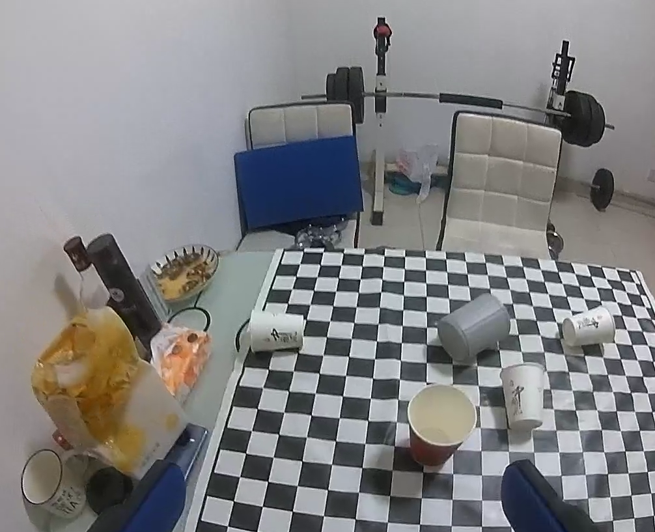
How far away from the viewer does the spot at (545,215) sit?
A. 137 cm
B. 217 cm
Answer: A
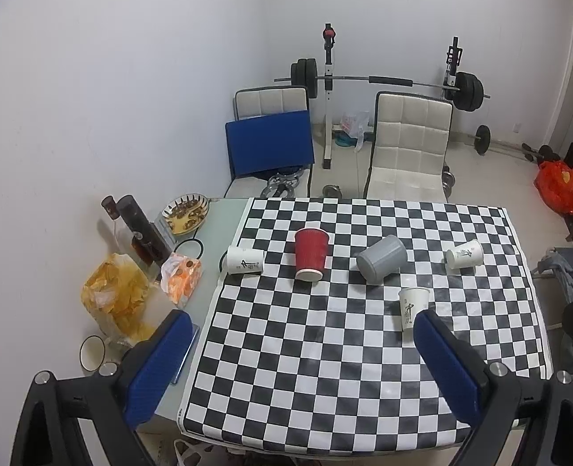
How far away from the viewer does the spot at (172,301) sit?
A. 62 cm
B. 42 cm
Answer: A
